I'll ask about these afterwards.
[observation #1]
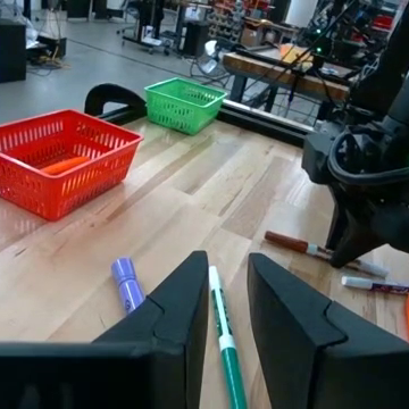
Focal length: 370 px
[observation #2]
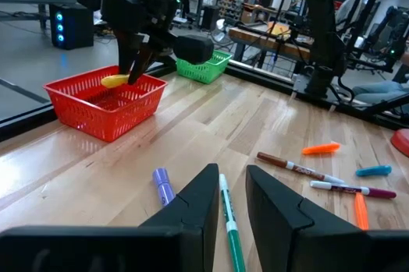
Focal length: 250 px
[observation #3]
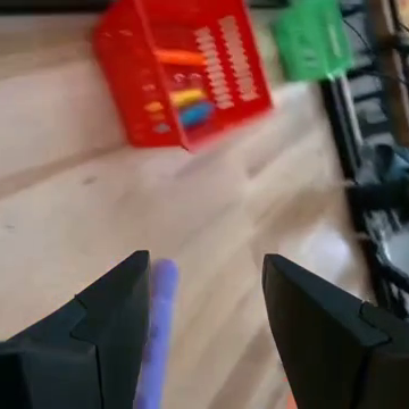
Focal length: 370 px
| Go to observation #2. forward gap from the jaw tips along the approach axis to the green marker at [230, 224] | 4.6 inches. |
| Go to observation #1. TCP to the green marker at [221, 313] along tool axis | 5.6 inches. |
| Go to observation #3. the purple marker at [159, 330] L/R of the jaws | Left. |
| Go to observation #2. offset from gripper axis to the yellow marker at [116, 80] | 6.1 inches to the left and 0.1 inches up. |
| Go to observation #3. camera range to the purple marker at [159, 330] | 10.1 inches. |
